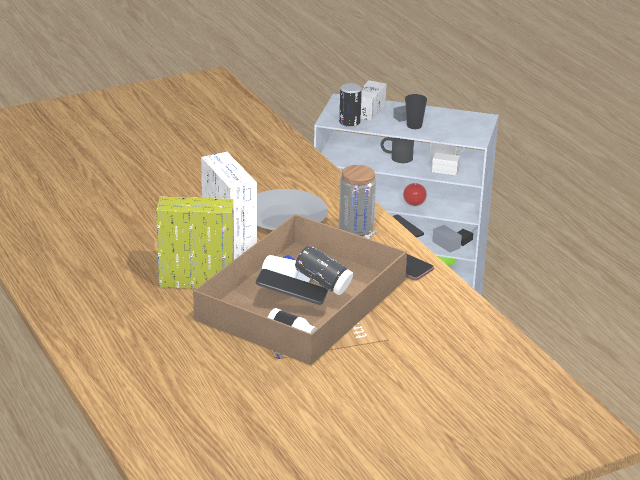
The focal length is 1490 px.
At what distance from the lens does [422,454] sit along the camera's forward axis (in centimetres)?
284.6

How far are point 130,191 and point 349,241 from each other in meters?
0.627

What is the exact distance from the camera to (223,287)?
3.280 m

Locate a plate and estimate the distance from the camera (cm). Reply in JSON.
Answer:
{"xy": [287, 206], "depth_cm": 364.9}

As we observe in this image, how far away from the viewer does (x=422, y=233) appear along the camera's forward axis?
4.831 metres

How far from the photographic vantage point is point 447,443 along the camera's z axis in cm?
287.6

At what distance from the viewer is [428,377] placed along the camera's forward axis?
120.51 inches

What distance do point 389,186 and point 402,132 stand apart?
0.983 feet

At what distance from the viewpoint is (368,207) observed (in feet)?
11.513

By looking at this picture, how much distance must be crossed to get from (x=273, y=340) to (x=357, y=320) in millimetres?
210

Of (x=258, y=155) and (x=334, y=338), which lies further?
(x=258, y=155)

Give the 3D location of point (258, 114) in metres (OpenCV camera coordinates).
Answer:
(-0.169, -0.345, 4.100)

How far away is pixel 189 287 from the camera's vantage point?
3325mm

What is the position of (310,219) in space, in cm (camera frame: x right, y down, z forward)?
(-2.2, -4.8, 345.5)

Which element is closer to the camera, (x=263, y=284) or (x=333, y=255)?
(x=263, y=284)

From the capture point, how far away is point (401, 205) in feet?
15.528

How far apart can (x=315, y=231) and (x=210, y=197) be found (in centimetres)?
25.6

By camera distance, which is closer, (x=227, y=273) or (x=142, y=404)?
(x=142, y=404)
